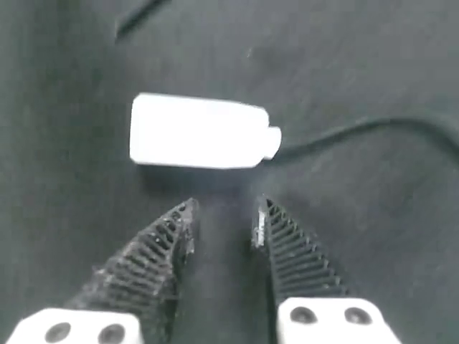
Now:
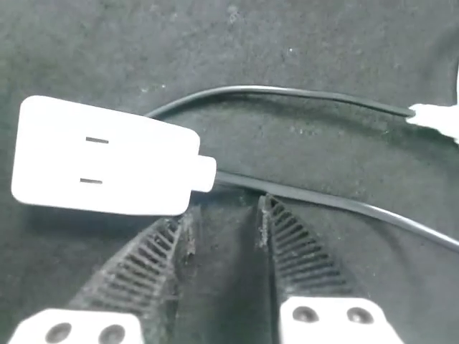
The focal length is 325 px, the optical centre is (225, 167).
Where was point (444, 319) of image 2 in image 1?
out of view
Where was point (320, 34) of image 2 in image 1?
out of view
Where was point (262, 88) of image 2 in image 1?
out of view
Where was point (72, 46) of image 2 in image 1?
out of view
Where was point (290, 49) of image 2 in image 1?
out of view
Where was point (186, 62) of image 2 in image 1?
out of view
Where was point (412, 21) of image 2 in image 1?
out of view
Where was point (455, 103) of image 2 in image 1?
out of view
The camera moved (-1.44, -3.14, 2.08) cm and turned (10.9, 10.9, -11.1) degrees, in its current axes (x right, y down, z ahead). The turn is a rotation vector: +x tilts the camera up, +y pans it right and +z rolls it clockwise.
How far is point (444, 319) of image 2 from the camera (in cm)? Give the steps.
Match in image 1: out of view, so can't triangulate
Depth by eye ≈ 15.4 cm
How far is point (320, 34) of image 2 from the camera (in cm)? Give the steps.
Match in image 1: out of view, so can't triangulate
Depth by eye ≈ 13.8 cm
